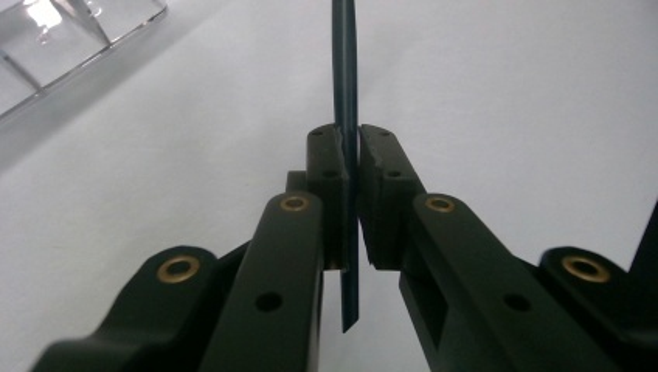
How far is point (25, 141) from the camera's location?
0.163 m

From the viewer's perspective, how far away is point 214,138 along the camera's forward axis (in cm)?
17.7

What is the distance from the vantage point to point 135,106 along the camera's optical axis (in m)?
0.178

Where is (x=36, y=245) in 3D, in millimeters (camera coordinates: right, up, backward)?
(-129, -26, -147)

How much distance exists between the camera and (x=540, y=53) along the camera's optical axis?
23.2 cm

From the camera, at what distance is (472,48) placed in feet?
0.737

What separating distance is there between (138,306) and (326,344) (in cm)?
10.9

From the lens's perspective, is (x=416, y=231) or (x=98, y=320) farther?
(x=98, y=320)

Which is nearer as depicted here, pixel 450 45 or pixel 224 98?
pixel 224 98

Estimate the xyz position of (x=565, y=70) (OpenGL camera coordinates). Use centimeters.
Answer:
(16.2, 8.0, -22.9)

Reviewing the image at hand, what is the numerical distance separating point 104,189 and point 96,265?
36 millimetres

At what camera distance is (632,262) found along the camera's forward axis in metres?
0.182

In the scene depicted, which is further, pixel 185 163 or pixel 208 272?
pixel 185 163

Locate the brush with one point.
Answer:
(346, 70)

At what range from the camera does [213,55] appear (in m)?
0.196

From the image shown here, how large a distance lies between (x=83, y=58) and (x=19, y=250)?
10.3 centimetres

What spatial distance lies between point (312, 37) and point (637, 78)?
0.230 meters

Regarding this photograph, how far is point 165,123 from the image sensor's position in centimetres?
17.6
